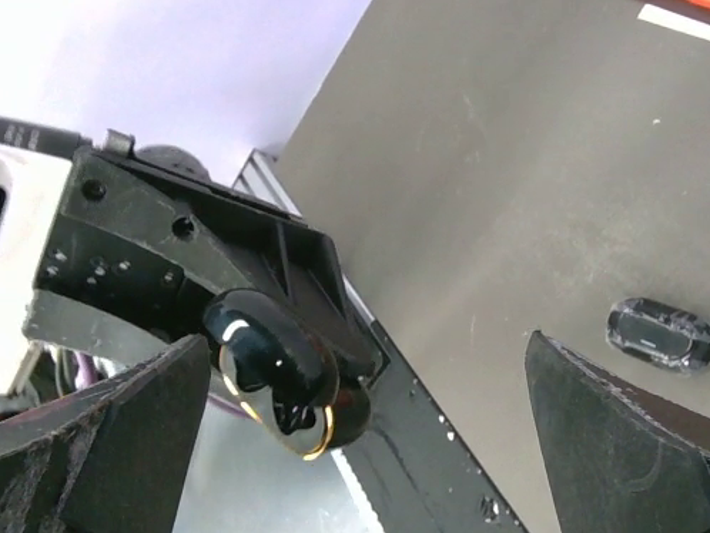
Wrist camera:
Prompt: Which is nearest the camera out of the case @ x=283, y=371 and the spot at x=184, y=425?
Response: The spot at x=184, y=425

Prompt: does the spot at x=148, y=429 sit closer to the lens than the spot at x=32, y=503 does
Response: No

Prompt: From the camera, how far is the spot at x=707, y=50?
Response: 14.9 inches

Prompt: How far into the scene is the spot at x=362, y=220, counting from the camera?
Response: 23.9 inches

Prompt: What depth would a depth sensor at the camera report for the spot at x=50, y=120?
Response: 25.5 inches

